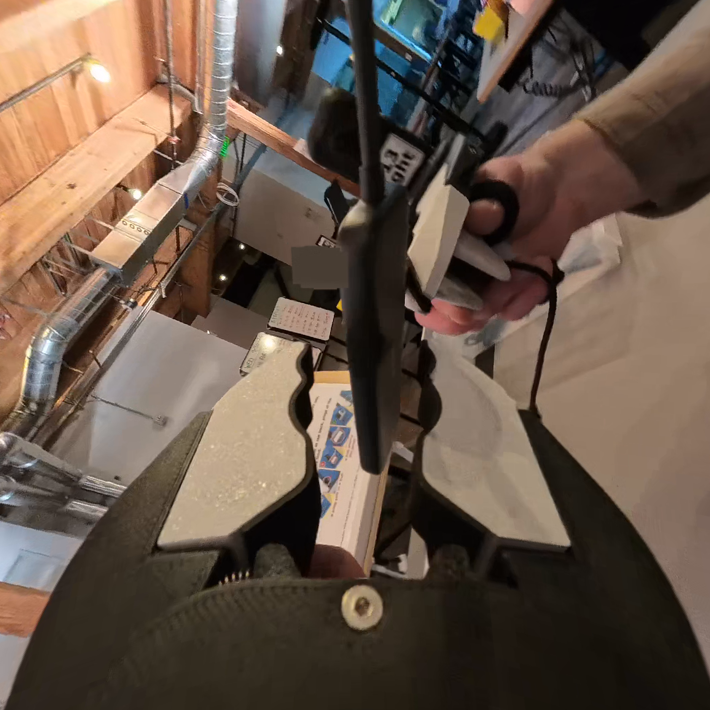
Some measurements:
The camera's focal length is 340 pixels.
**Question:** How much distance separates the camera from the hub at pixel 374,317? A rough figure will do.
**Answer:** It's about 0.1 m away.

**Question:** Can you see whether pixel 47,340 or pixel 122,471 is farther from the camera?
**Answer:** The more distant is pixel 122,471.

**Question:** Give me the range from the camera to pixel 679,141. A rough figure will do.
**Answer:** It's about 0.2 m away.

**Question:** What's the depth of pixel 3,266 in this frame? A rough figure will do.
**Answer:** 2.6 m from the camera.

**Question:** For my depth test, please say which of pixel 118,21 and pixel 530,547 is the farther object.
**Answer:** It's pixel 118,21.

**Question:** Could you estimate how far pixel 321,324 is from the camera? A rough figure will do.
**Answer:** Roughly 1.9 m from the viewpoint.

